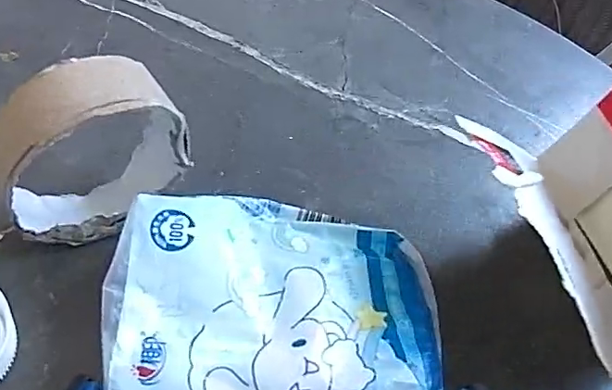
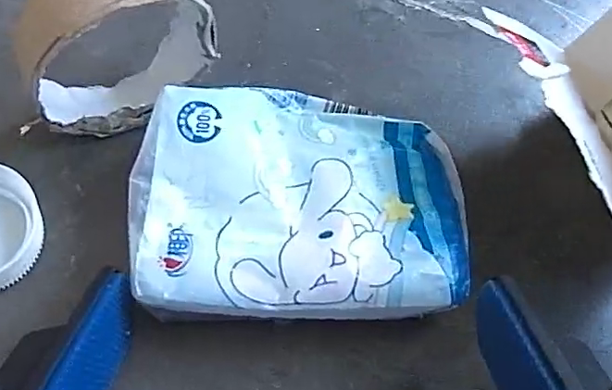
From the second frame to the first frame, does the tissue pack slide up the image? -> no
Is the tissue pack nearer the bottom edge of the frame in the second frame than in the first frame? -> no
